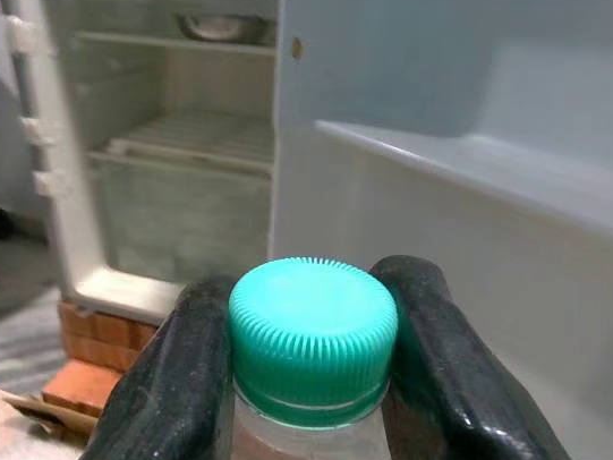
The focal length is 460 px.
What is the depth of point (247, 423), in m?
0.079
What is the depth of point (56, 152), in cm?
68.7
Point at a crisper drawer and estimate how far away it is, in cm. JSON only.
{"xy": [179, 221], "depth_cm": 78.3}
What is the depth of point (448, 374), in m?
0.061
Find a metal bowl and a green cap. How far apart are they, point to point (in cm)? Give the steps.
Metal bowl: at (222, 28), depth ≈ 60.3 cm
Green cap: at (313, 320), depth ≈ 7.2 cm
Difference across the image ≈ 32.3 cm
Depth difference = 60.3 − 7.2 = 53.1 cm
Straight-line distance = √(difference across the image² + depth difference²) = √(32.3² + 53.1²) = 62.2 cm
